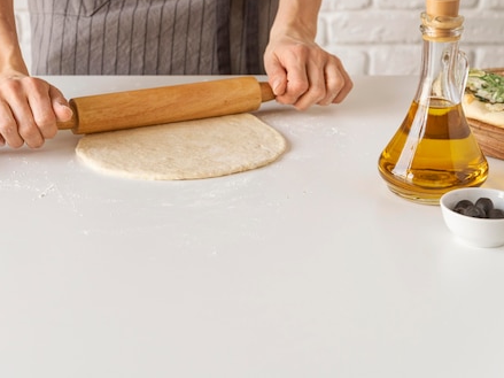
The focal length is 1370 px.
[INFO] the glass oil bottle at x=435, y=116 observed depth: 49.7 in.
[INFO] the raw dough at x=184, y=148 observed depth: 56.4 in.
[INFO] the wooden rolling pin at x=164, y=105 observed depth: 58.8 in.
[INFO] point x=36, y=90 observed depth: 56.3 in.
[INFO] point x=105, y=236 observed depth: 48.7 in.
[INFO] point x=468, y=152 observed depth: 50.1 in.
